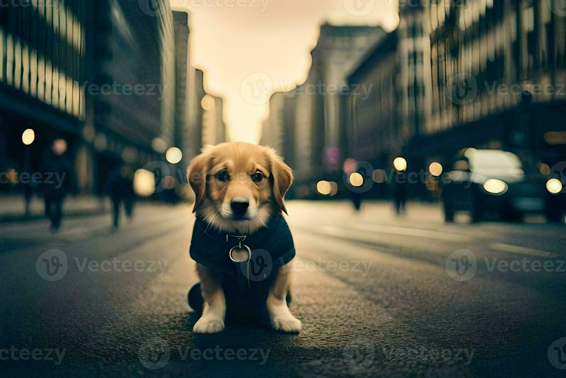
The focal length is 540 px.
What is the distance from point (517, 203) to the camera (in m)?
14.2

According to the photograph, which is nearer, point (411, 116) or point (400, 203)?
point (400, 203)

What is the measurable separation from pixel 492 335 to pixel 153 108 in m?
66.5

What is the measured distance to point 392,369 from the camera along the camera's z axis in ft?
8.79

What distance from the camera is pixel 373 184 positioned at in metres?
60.6

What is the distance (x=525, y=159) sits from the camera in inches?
605

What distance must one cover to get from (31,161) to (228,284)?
31.6 meters

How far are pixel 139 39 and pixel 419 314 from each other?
53.0m

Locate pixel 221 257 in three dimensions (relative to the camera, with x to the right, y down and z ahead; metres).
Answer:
(-0.38, 0.42, 3.32)

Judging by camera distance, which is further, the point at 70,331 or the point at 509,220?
the point at 509,220

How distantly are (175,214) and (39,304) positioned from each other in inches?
826

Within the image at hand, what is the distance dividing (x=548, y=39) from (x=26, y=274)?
90.8 ft

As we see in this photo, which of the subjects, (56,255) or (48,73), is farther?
(48,73)

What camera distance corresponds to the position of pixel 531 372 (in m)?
2.59

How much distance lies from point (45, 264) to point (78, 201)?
29.4 m

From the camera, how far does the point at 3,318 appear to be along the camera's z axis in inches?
154

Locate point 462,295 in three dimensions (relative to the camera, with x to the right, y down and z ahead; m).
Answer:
(1.58, 0.94, 4.79)

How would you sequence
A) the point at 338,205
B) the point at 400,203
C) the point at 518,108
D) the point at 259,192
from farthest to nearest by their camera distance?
the point at 338,205, the point at 518,108, the point at 400,203, the point at 259,192

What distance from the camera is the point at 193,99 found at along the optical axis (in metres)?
32.4

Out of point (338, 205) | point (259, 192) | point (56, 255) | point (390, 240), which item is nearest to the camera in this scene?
point (259, 192)

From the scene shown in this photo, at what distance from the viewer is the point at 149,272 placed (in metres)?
6.32

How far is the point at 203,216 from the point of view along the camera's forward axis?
340 cm

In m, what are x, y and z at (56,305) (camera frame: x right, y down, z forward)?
(-1.83, 0.94, 4.38)
